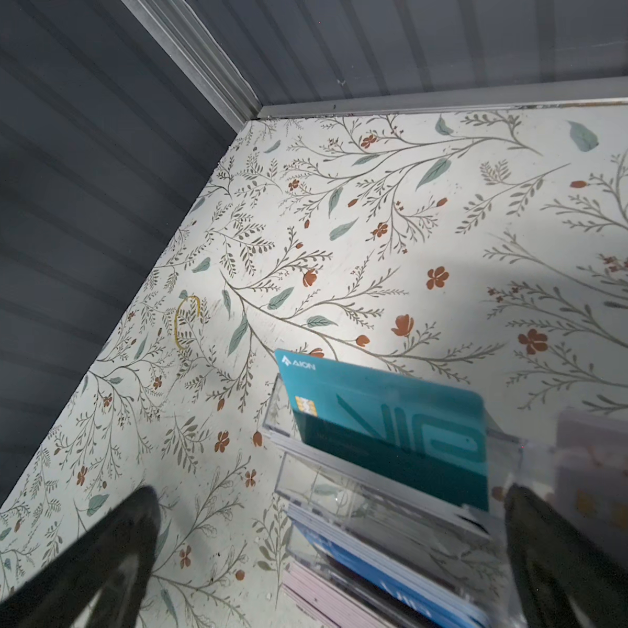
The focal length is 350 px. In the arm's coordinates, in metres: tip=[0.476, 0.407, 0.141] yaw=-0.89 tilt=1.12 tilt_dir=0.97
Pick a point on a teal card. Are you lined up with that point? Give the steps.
Teal card: pixel (396, 424)
Going straight down, the gripper lands at: (450, 526)
Offset right in the image ≈ 0.010 m (measured in the arm's xy plane; from this camera angle, the point appears left of the landing spot)
Offset up in the image ≈ 0.027 m
Image right, in the arm's axes = (cos(yaw), sin(yaw)) = (cos(-0.89), sin(-0.89)) = (0.629, -0.777)
Image up, in the arm's axes = (-sin(yaw), cos(yaw)) = (0.777, 0.629)
Move = offset right * image right + offset up * image up = 0.010 * (0.629, -0.777) + 0.027 * (0.777, 0.629) = (0.027, 0.009) m
New position = tip + move = (0.476, 0.407) + (0.027, 0.009) = (0.503, 0.416) m
Length of the move = sqrt(0.027^2 + 0.009^2) = 0.028 m
Lined up (within 0.02 m)? 0.028 >= 0.02, so no
